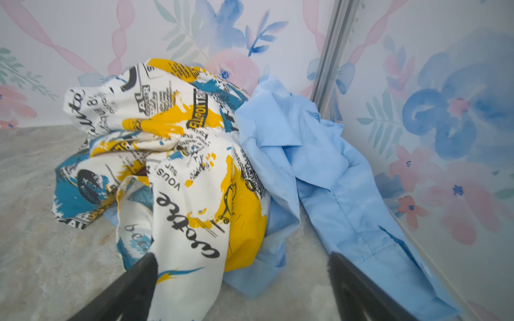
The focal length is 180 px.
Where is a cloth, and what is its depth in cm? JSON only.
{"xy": [161, 159], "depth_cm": 17.2}
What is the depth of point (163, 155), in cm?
18.1
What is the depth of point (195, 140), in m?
0.192
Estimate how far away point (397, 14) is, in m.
0.290
